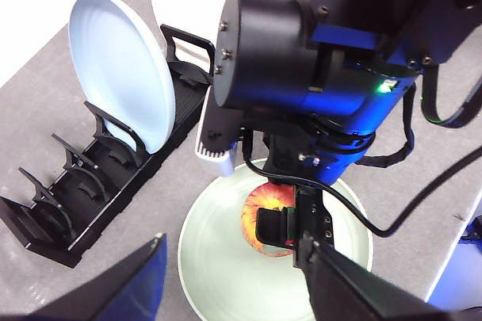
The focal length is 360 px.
<question>Tell me how far into the scene the green plate near x=221, y=299 sits, measured from the camera.
[A] 23cm [B] 37cm [C] 14cm</question>
<answer>B</answer>
<question>What translation, sideways and vertical only, points the jaws at the blue plate near x=121, y=70?
[A] 15cm to the left, 3cm up [B] 15cm to the right, 3cm down [C] 15cm to the right, 3cm up [D] 15cm to the left, 3cm down</question>
<answer>A</answer>
<question>In the wrist-mounted camera's frame, is an up or a down shift needed to point at the green plate near x=221, y=299?
[A] up [B] down</question>
<answer>B</answer>
<question>how far ahead along the gripper direction is the plate rack near x=78, y=212
[A] 32cm [B] 17cm</question>
<answer>A</answer>
<question>Right or left: which way to slide the gripper toward the plate rack near x=78, y=212?
[A] left [B] right</question>
<answer>A</answer>
